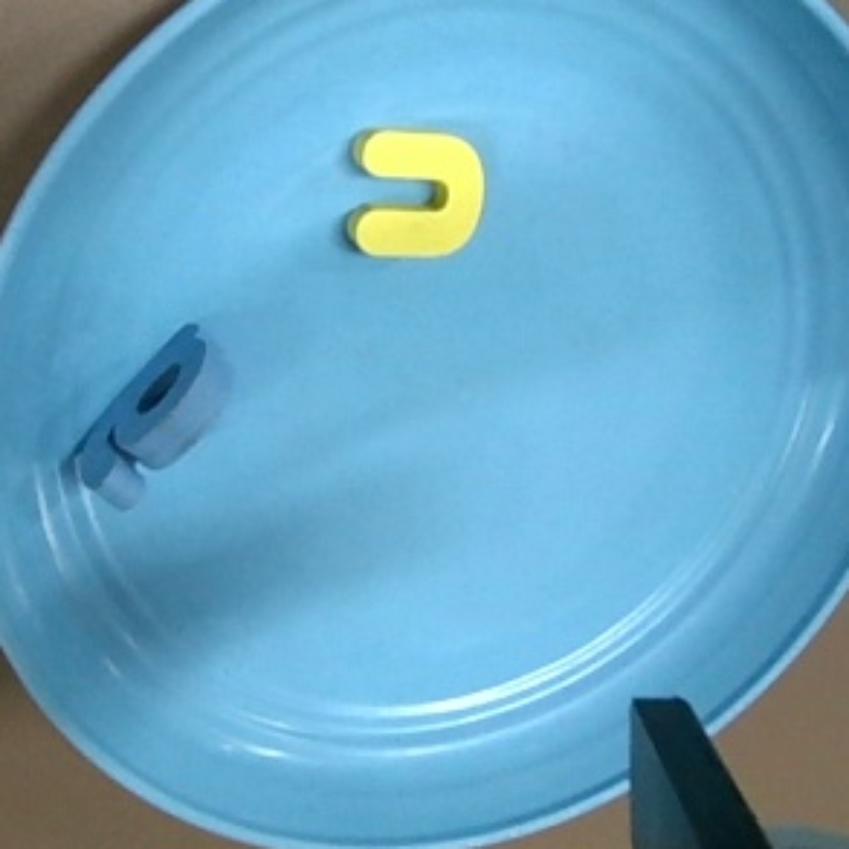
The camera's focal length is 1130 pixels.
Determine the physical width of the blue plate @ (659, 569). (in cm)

About 19.2 centimetres.

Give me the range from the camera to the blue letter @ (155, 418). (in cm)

It's 19.5 centimetres away.

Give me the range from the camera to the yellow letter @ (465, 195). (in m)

Looks like 0.210 metres.

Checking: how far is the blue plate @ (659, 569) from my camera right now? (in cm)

The camera is 25.6 centimetres from the blue plate @ (659, 569).

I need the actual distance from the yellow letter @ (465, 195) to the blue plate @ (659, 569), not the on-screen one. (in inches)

Straight line: 4.1 inches.

